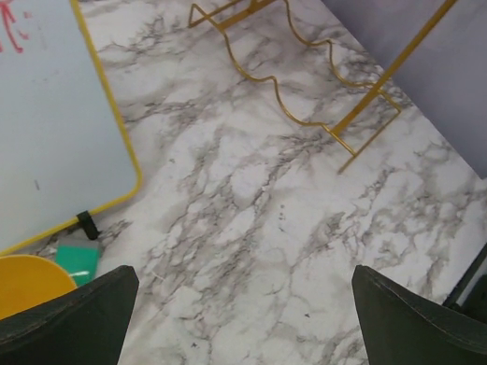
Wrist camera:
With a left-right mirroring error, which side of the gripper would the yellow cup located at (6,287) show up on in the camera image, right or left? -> right
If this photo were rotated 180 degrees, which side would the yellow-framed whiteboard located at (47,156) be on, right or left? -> right
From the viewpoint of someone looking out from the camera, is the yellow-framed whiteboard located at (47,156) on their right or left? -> left
